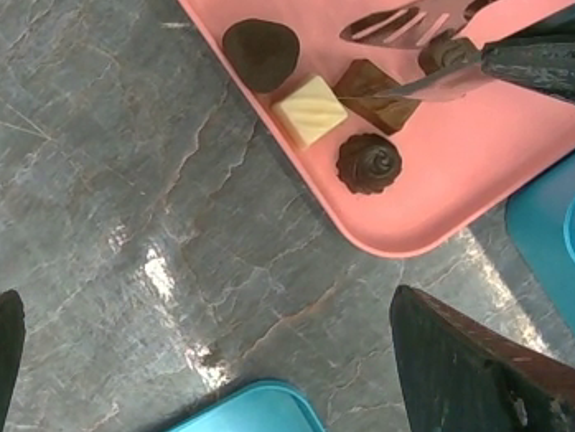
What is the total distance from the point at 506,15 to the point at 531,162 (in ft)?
0.229

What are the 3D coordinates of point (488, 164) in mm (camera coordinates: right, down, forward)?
(95, -25, 321)

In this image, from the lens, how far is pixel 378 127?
1.023 feet

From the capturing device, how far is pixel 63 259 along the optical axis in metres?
0.301

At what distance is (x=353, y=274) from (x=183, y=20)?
5.73 inches

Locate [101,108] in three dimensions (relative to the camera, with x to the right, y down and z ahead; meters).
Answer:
(-0.088, -0.051, 0.297)

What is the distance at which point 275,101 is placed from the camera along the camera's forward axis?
29.9 centimetres

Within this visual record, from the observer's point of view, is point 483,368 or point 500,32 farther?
point 500,32

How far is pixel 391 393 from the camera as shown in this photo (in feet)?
1.075

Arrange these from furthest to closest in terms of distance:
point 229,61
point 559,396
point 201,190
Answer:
point 201,190 > point 229,61 > point 559,396

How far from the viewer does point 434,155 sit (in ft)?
1.039

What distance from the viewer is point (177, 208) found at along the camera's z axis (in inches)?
12.04

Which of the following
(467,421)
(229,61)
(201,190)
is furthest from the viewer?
(201,190)

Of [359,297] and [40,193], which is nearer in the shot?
[40,193]

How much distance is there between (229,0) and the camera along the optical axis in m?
0.298

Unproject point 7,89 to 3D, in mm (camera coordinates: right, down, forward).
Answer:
(-131, -59, 291)

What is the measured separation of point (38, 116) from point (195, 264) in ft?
0.336

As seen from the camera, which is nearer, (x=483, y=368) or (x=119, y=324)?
(x=483, y=368)

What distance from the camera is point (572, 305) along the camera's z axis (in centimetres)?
31.2

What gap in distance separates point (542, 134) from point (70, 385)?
0.259m

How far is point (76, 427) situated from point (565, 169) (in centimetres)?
26.1

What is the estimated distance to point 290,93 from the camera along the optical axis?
29.8 centimetres

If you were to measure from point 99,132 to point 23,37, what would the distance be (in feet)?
0.185
